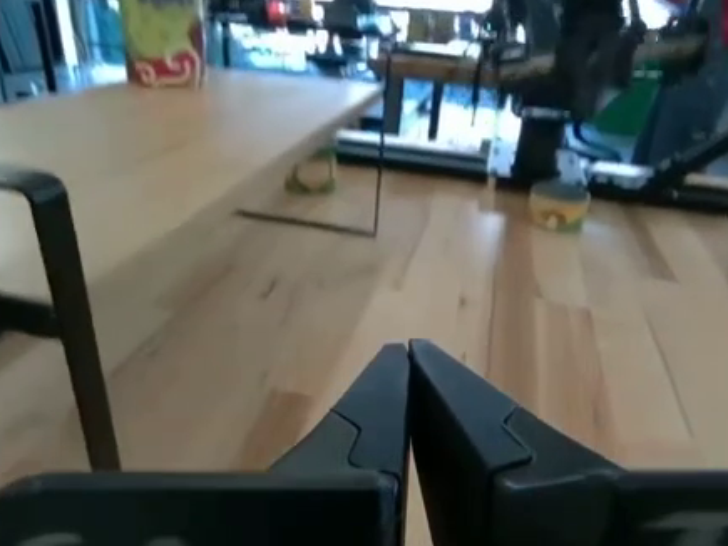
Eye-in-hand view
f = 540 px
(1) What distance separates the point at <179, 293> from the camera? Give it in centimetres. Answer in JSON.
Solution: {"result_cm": 42.6}
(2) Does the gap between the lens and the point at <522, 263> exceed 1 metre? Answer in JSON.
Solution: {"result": false}
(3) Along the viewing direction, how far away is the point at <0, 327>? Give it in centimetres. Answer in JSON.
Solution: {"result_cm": 14.8}
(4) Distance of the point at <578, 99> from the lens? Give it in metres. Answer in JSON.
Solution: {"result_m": 0.492}
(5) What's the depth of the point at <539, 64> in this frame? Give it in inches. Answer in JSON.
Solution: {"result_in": 20.3}
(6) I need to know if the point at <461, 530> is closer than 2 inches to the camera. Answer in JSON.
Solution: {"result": false}
